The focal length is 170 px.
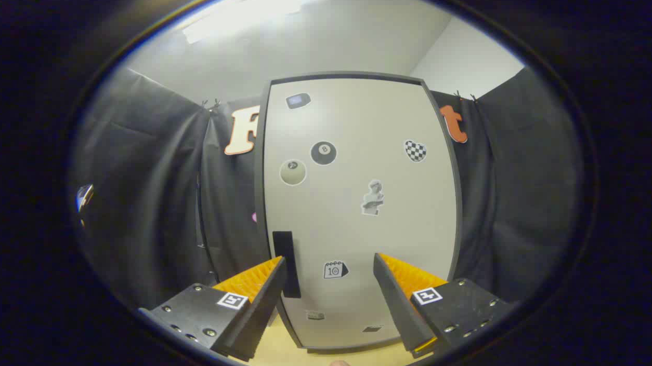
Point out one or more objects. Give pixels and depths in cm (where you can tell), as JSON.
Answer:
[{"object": "light wooden table", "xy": [285, 355]}, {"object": "tall pale cabinet", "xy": [358, 204], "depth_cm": 24.3}, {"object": "dark vertical handle", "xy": [285, 262]}]

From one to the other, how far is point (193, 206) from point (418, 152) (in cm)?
93.1

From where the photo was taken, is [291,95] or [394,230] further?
[291,95]

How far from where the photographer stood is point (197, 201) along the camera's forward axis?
2.203 ft

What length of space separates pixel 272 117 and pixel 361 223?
25.1cm

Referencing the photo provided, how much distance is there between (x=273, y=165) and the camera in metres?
0.256

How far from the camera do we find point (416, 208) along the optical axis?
0.787 feet

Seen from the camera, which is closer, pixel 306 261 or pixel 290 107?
pixel 306 261

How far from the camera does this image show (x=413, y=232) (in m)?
0.234

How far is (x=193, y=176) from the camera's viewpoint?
2.213 ft

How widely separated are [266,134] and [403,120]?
0.789ft

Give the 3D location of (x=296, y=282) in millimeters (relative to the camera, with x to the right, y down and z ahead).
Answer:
(-47, 176, 218)

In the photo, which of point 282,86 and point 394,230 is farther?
point 282,86

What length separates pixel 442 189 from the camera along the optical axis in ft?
0.800

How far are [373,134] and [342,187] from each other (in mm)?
113

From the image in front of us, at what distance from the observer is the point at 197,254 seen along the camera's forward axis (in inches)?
24.45

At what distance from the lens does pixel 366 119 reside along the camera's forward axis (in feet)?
0.875

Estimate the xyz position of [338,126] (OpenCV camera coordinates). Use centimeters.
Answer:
(1.9, -10.6, 26.5)
